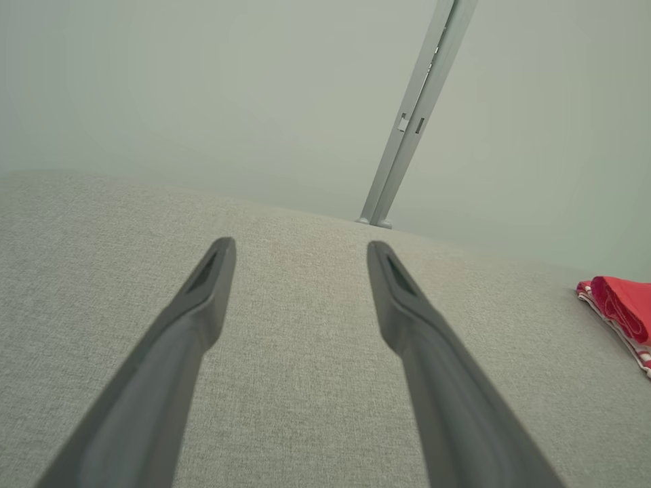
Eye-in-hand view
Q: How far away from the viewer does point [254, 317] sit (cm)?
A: 25.5 cm
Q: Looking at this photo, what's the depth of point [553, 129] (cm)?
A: 71.4 cm
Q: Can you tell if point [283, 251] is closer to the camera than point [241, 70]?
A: yes
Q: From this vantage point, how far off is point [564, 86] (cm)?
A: 67.3 cm
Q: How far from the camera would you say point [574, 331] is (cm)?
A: 37.2 cm
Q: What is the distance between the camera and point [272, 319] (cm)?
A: 25.9 cm
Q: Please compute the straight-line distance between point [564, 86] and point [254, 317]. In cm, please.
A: 76.7 cm
